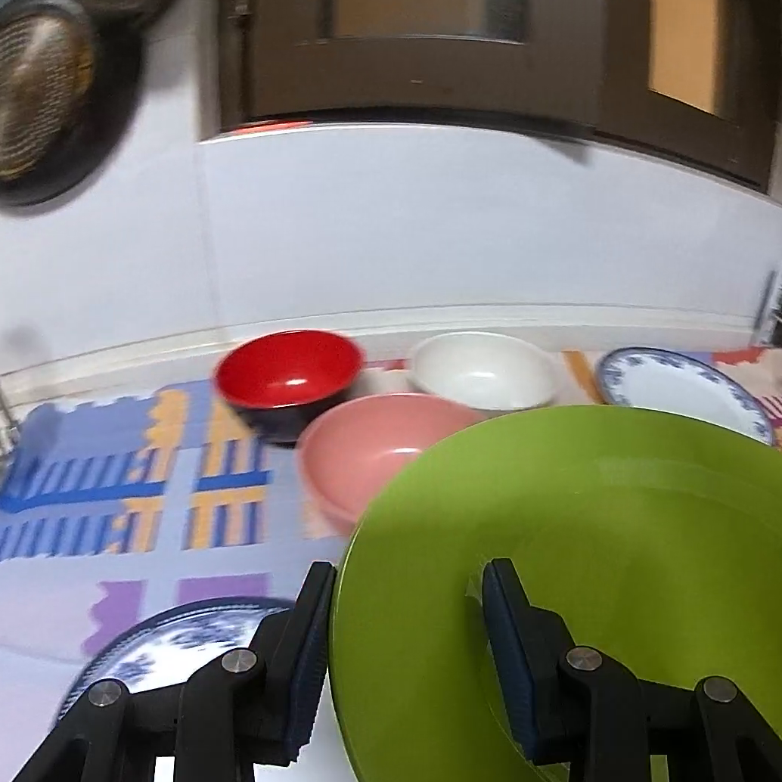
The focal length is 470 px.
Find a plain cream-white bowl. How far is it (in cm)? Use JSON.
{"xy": [485, 377], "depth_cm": 42.1}
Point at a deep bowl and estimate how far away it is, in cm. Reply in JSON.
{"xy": [292, 380], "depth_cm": 39.2}
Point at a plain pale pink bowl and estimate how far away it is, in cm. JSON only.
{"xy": [364, 448], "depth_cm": 32.4}
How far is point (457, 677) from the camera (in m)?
0.106
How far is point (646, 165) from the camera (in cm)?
37.8
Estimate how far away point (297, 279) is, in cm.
40.3
